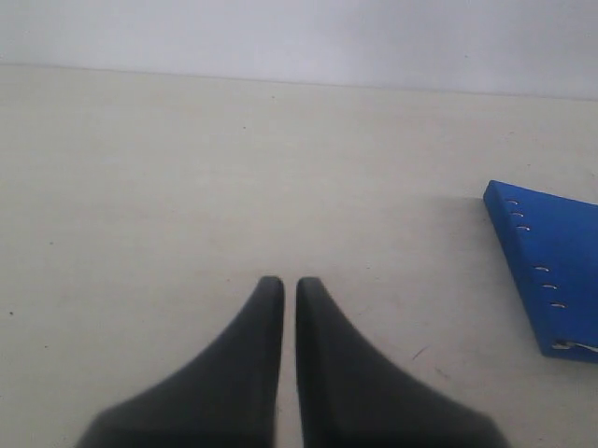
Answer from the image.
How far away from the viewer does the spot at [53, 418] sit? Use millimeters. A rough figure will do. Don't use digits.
Two hundred fifty-six millimetres

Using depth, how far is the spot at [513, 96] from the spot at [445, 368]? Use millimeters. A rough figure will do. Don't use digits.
Five hundred sixty-nine millimetres

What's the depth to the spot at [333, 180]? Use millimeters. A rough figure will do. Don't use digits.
Four hundred eighty-five millimetres

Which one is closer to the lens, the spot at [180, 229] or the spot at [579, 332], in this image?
The spot at [579, 332]

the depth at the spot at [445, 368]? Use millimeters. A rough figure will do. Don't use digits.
Three hundred eleven millimetres

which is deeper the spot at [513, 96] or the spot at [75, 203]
The spot at [513, 96]

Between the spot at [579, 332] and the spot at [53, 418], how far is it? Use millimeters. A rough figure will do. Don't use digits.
Three hundred thirty-eight millimetres

